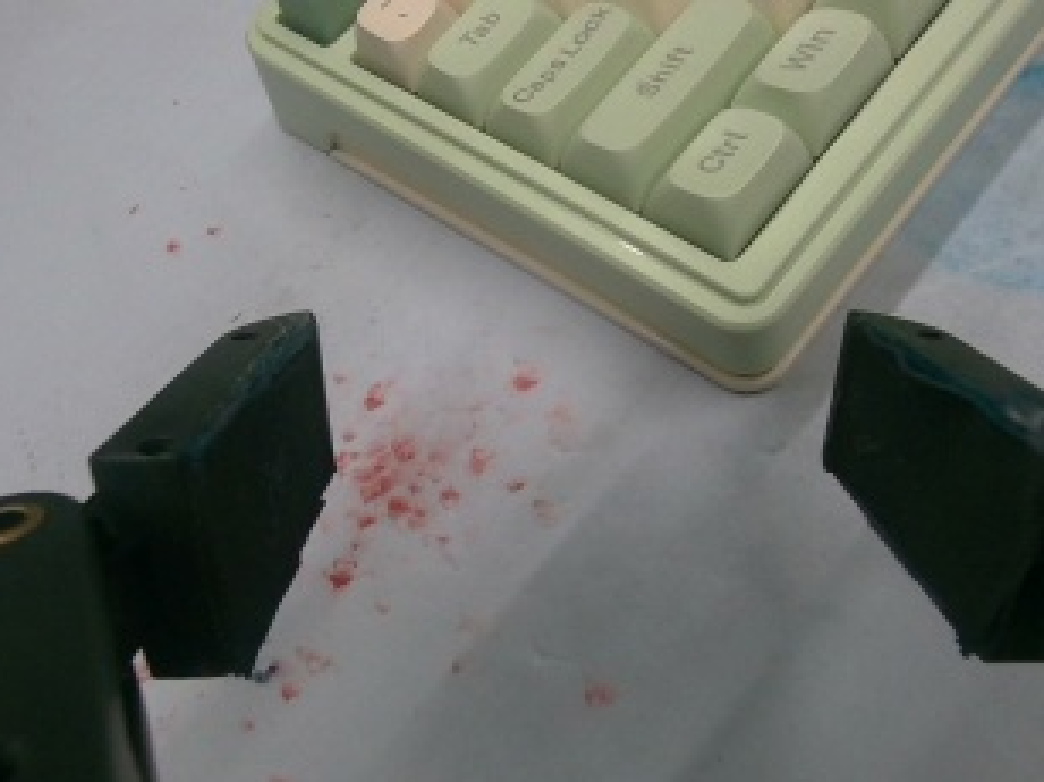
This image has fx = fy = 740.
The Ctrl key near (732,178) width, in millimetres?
23
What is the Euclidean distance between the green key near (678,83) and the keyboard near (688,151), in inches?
0.5
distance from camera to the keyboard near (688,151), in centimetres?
11.8
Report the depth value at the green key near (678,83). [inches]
4.8
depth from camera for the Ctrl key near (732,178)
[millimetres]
113
